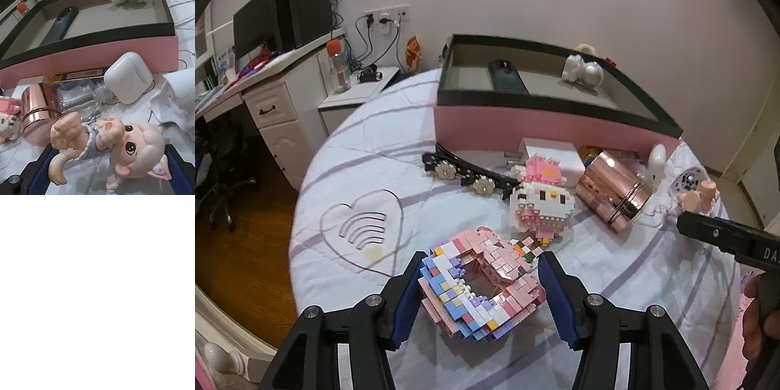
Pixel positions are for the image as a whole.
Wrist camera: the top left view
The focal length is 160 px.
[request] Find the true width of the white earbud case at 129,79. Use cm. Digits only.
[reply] 4.0
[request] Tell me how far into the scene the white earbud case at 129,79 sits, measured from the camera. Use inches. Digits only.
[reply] 5.6
